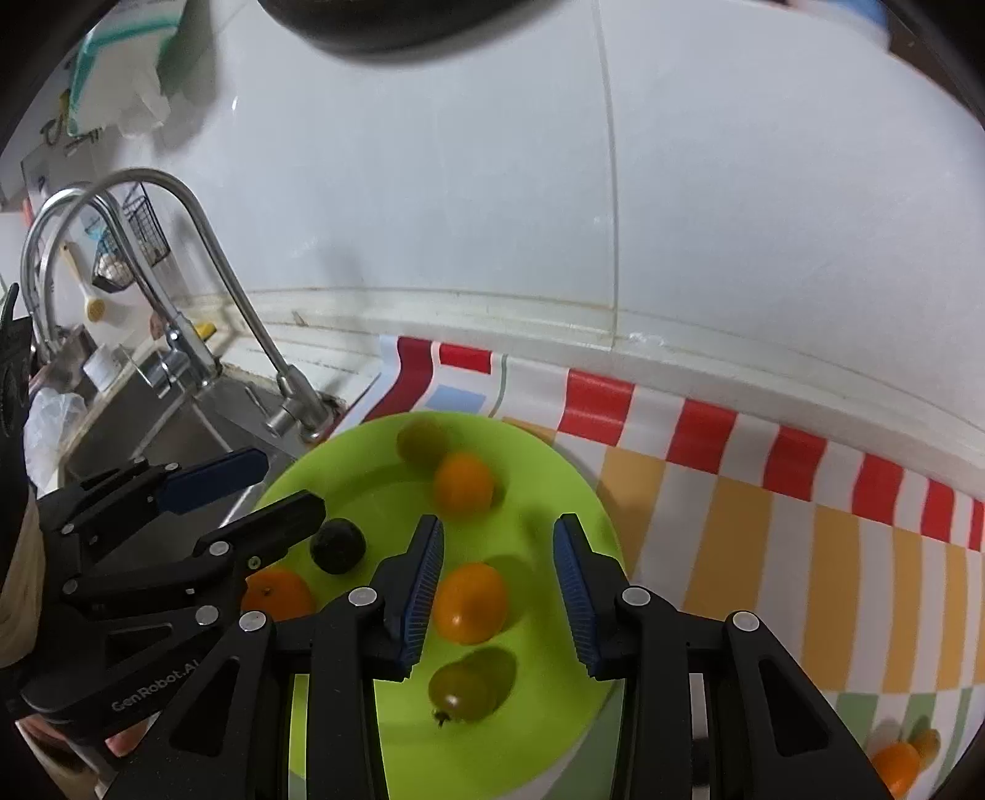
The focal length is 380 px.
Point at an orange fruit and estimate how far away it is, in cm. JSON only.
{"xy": [462, 484], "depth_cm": 19.0}
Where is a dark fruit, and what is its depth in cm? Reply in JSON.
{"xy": [337, 544], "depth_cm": 17.3}
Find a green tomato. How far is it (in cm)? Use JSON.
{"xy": [470, 684], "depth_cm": 12.3}
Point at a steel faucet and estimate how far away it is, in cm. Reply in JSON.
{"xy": [228, 277], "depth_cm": 18.8}
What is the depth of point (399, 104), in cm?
15.5
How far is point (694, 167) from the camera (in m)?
0.13
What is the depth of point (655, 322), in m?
0.20
